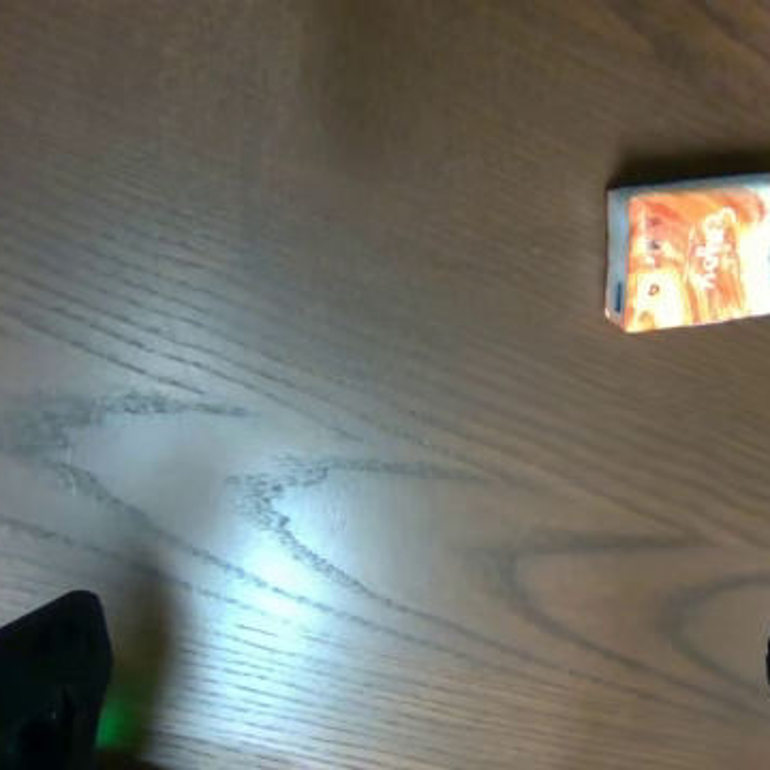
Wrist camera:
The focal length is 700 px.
[INFO] in-hand camera vertical offset from the tool axis to the orange-red packet seen at [704, 236] (cm; use signs: + is up): 0.9
[INFO] the orange-red packet seen at [704, 236] left or right of hand: right
[INFO] remaining stroke from the jaw tips to the orange-red packet seen at [704, 236] (cm): 18.5
